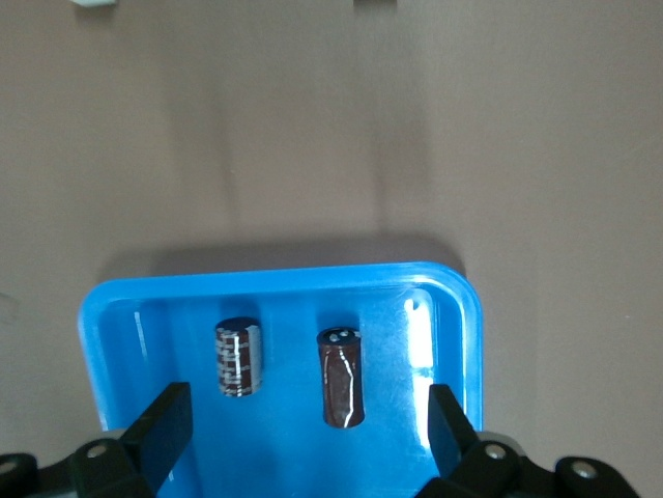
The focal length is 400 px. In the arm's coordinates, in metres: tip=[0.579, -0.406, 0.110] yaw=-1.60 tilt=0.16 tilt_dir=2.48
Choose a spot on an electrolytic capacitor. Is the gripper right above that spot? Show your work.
Electrolytic capacitor: at (238, 334)
Going straight down, the gripper lands at: (335, 307)
Offset right in the image ≈ -0.061 m
Offset up in the image ≈ -0.009 m
Image right, in the arm's axes = (cos(yaw), sin(yaw)) = (cos(-1.60), sin(-1.60)) = (-0.029, -1.000)
Image up, in the arm's axes = (-sin(yaw), cos(yaw)) = (1.000, -0.029)
Move = offset right × image right + offset up × image up = -0.061 × (-0.029, -1.000) + (-0.009) × (1.000, -0.029) = (-0.007, 0.061) m
New position = tip + move = (0.579, -0.406) + (-0.007, 0.061) = (0.572, -0.345) m
Distance to move = √((-0.007)² + 0.061²) = 0.061 m
Lined up (within 0.02 m)? 0.061 ≥ 0.02, so no
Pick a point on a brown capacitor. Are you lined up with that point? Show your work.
Brown capacitor: at (339, 344)
Going straight down, the gripper lands at: (335, 307)
Offset right in the image ≈ 0.004 m
Offset up in the image ≈ -0.013 m
Image right, in the arm's axes = (cos(yaw), sin(yaw)) = (cos(-1.60), sin(-1.60)) = (-0.029, -1.000)
Image up, in the arm's axes = (-sin(yaw), cos(yaw)) = (1.000, -0.029)
Move = offset right × image right + offset up × image up = 0.004 × (-0.029, -1.000) + (-0.013) × (1.000, -0.029) = (-0.013, -0.004) m
New position = tip + move = (0.579, -0.406) + (-0.013, -0.004) = (0.566, -0.410) m
Distance to move = √((-0.013)² + (-0.004)²) = 0.014 m
Lined up (within 0.02 m)? 0.014 < 0.02, so yes
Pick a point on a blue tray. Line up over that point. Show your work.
Blue tray: at (265, 443)
Going straight down, the gripper lands at: (335, 307)
Offset right in the image ≈ -0.057 m
Offset up in the image ≈ -0.111 m
Image right, in the arm's axes = (cos(yaw), sin(yaw)) = (cos(-1.60), sin(-1.60)) = (-0.029, -1.000)
Image up, in the arm's axes = (-sin(yaw), cos(yaw)) = (1.000, -0.029)
Move = offset right × image right + offset up × image up = -0.057 × (-0.029, -1.000) + (-0.111) × (1.000, -0.029) = (-0.109, 0.060) m
New position = tip + move = (0.579, -0.406) + (-0.109, 0.060) = (0.470, -0.346) m
Distance to move = √((-0.109)² + 0.060²) = 0.124 m
Lined up already (within 0.02 m)? 0.124 ≥ 0.02, so no
